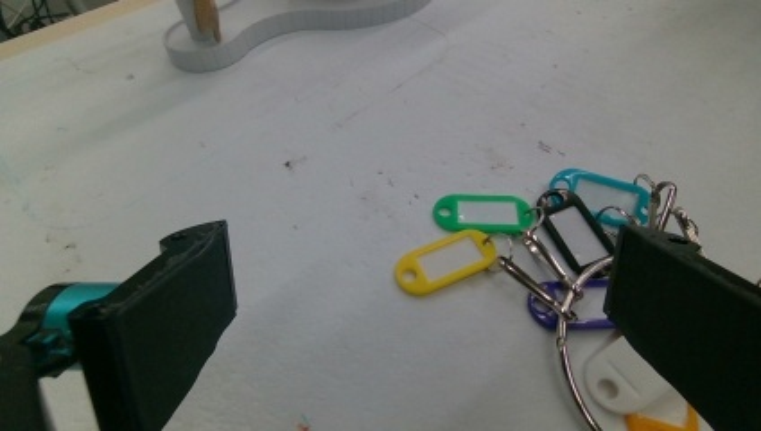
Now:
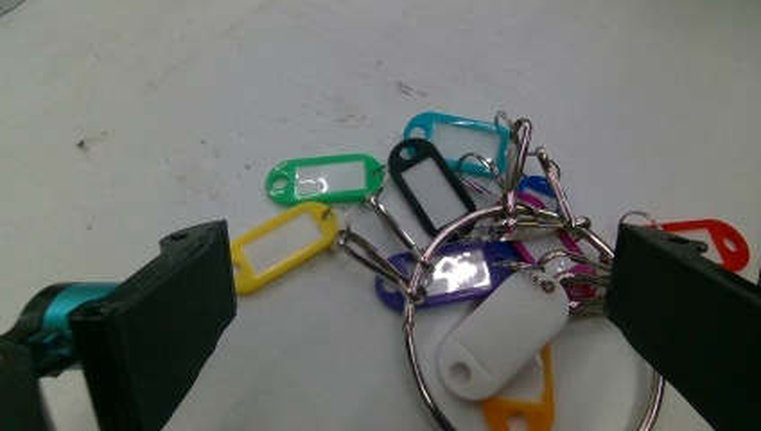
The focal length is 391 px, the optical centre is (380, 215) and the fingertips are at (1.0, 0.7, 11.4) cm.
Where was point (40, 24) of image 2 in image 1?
[256, 73]
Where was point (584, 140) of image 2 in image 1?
[717, 207]
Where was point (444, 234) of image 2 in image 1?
[590, 270]
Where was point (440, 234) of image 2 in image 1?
[587, 270]
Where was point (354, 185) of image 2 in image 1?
[508, 221]
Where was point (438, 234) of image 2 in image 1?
[584, 270]
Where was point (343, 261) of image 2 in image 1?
[499, 281]
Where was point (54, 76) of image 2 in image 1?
[267, 111]
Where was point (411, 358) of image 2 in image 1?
[565, 366]
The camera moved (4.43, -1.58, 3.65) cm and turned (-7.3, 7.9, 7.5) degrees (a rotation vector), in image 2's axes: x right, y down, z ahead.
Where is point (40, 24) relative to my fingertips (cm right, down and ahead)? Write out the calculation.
In image 1: (256, 73)
Lens distortion: small
Without the rotation = (256, 73) rotated by (7.3, -7.9, -7.5) degrees = (161, 26)
Parallax in x = 161 − 40 = 121 px
Pixels from centre = 161 − 380 = -219 px
Depth = (focal length × move right − pixels from centre × move ahead) ÷ parallax = (391 × 4.43 − (-219) × 3.65) ÷ 121 = (1732.13 − (-799.35)) ÷ 121 = 2531.48 ÷ 121 = 20.9 cm
Right of the camera ≈ -18.3 cm
Down from the camera ≈ -10.3 cm
From the fingertips = (right, down, depth) − fingertips = (-18.3, -10.3, 20.9) − (1.0, 0.7, 11.4) = (-19.3, -11.0, 9.5) cm
Between the fingers? no
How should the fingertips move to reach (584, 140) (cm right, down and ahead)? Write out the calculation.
In image 1: (717, 207)
Lens distortion: small
Without the rotation = (717, 207) rotated by (7.3, -7.9, -7.5) degrees = (631, 123)
Parallax in x = 631 − 584 = 47 px
Pixels from centre = 631 − 380 = 251 px
Depth = (focal length × move right − pixels from centre × move ahead) ÷ parallax = (391 × 4.43 − 251 × 3.65) ÷ 47 = (1732.13 − 916.15) ÷ 47 = 815.98 ÷ 47 = 17.4 cm
Right of the camera = (x − centre x) × depth ÷ focal length = (584 − 380) × 17.4 ÷ 391 = 9.1 cm
Down from the camera = (y − centre y) × depth ÷ focal length = (140 − 215) × 17.4 ÷ 391 = -3.3 cm
From the fingertips = (right, down, depth) − fingertips = (9.1, -3.3, 17.4) − (1.0, 0.7, 11.4) = (8.1, -4.0, 6.0) cm
Between the fingers? no
